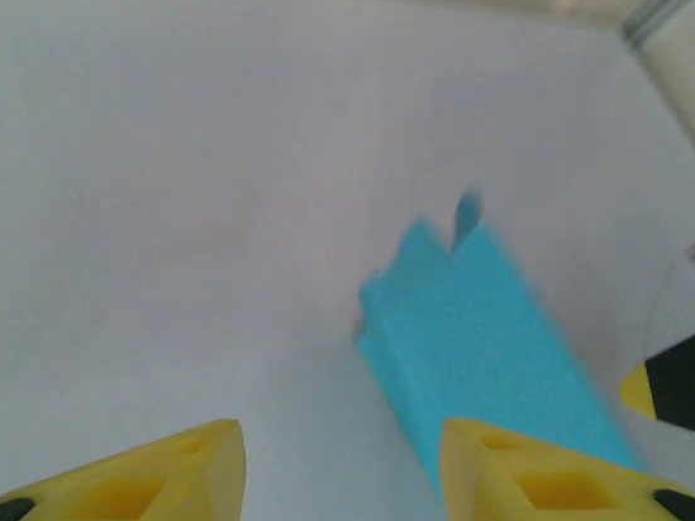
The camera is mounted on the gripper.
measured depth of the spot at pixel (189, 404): 28.6 centimeters
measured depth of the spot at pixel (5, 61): 33.3 centimeters
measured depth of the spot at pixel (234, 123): 38.7 centimeters
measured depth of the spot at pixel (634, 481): 6.7 centimeters
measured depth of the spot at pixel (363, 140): 43.3 centimeters
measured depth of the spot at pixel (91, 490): 6.7 centimeters
